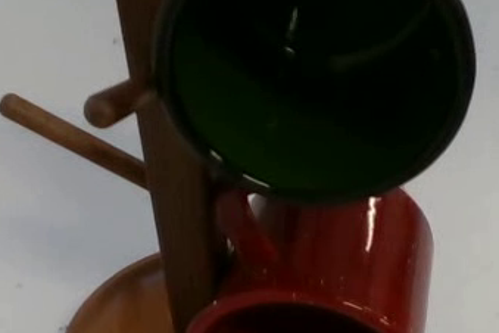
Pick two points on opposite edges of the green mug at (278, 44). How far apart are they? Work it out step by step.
Physical span ≈ 8.7 cm
Edge pixels: (155, 44), (473, 44)
Span in the image = 473 - 155 = 318 px
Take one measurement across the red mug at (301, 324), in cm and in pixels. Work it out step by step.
Physical span ≈ 9.0 cm
Edge pixels: (190, 324), (424, 324)
Span in the image = 424 - 190 = 234 px
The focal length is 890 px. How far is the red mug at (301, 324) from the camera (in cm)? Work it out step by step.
Distance from the camera = focal length × physical span / span in the image = 890 × 9.0 / 234 = 34.2 cm
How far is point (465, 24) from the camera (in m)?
0.233
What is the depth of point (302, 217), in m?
0.349
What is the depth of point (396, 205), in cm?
37.1
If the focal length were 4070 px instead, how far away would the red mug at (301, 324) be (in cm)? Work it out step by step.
Distance from the camera = focal length × physical span / span in the image = 4070 × 9.0 / 234 = 156.5 cm
